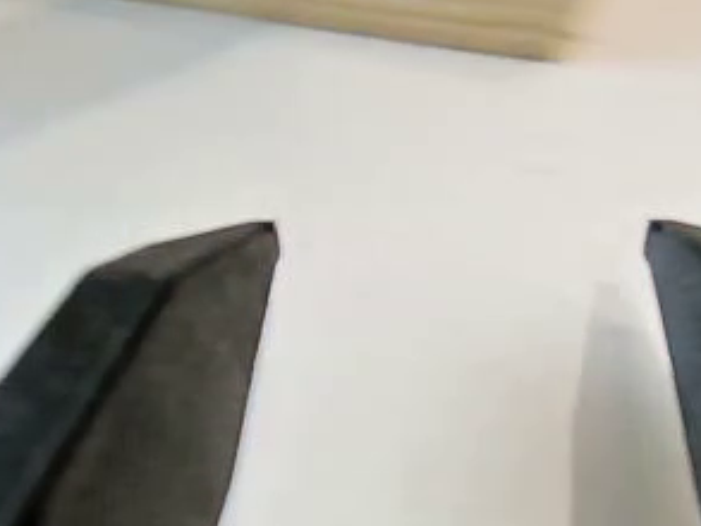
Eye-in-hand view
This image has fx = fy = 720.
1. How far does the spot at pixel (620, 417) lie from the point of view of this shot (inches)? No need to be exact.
about 4 in
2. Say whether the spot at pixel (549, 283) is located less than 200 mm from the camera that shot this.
yes
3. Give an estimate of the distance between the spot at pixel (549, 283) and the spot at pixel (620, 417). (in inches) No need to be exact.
about 1 in
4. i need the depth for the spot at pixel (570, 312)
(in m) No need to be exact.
about 0.12 m
